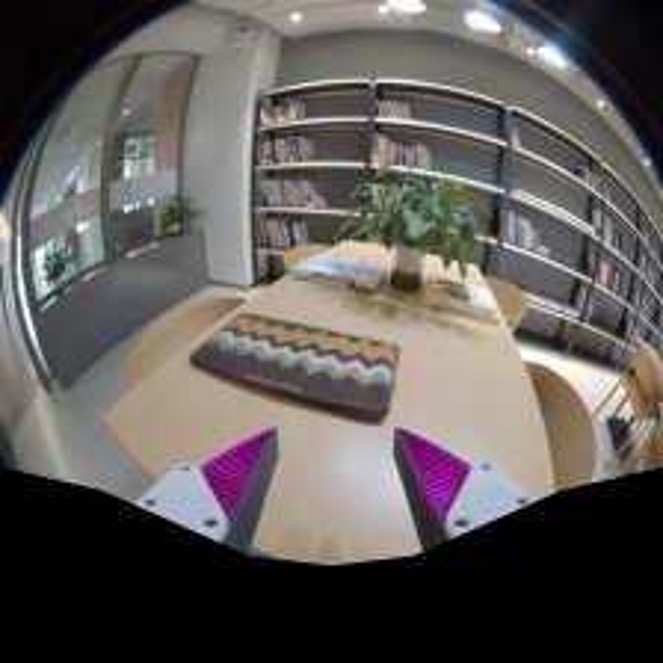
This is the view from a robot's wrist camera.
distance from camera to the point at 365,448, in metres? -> 0.303 metres
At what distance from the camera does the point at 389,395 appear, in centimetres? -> 35.7 centimetres
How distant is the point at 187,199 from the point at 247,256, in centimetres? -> 89.7 centimetres
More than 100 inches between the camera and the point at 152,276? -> nope
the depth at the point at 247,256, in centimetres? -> 231.7 centimetres
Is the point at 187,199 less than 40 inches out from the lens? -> nope
